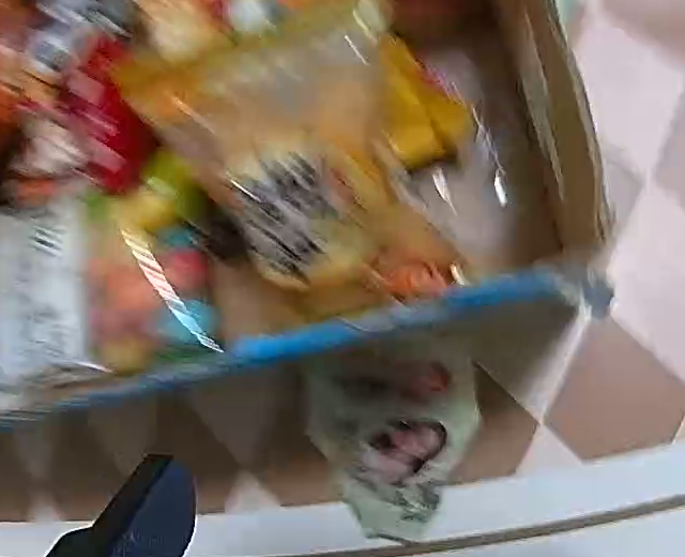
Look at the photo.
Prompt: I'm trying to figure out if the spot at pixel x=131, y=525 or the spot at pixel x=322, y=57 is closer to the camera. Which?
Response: The spot at pixel x=131, y=525

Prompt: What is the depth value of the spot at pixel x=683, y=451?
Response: Approx. 24.7 cm

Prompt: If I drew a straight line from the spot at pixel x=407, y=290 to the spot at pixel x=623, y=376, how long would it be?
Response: Approx. 10.0 cm

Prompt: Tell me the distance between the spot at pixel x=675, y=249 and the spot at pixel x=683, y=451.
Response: Approx. 8.9 cm

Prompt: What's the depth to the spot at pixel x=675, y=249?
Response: Approx. 26.2 cm

